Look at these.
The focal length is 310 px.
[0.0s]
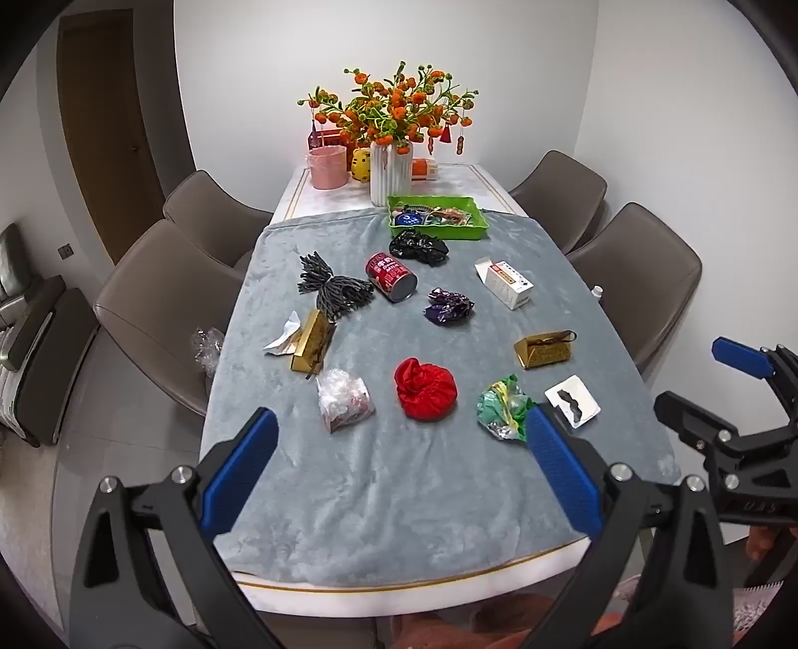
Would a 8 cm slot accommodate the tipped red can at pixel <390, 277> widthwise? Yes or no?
Yes

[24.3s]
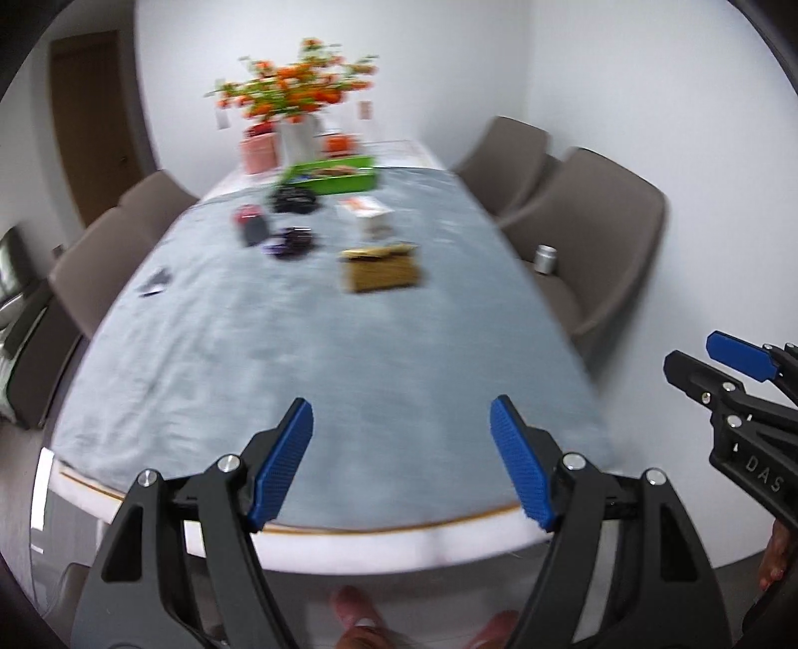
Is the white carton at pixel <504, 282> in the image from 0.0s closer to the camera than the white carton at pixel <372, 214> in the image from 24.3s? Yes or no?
No

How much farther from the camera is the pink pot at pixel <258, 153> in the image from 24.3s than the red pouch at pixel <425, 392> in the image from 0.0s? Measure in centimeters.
47.1 cm

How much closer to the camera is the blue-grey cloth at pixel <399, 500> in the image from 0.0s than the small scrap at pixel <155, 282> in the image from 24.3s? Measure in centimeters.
11.5 cm

